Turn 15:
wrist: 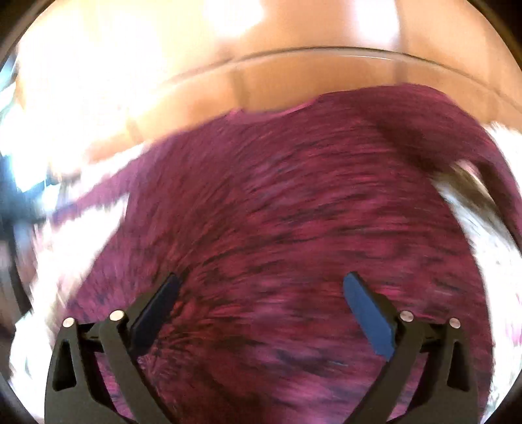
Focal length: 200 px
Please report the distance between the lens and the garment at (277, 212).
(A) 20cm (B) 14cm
A
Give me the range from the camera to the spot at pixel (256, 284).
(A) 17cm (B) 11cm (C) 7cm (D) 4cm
A
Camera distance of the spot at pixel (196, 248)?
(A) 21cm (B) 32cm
A
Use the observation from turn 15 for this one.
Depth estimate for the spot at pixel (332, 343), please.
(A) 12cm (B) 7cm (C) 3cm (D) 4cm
A
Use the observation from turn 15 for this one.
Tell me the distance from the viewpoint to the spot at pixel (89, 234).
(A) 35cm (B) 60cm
A
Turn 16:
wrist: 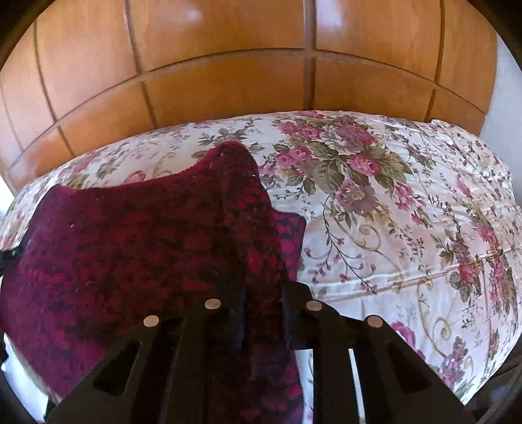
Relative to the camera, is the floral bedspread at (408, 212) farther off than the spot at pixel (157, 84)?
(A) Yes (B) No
B
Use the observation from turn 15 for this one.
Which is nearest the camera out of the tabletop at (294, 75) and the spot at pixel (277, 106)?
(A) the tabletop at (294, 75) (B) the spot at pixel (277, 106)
A
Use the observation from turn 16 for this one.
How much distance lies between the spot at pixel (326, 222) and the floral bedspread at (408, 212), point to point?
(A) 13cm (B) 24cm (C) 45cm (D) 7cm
A
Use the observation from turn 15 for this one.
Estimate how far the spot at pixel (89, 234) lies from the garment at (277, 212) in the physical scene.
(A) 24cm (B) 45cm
B
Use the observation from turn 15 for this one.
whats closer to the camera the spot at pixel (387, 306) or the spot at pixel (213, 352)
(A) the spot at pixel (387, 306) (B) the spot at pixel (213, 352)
A
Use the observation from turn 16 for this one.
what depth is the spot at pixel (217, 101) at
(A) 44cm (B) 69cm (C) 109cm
A
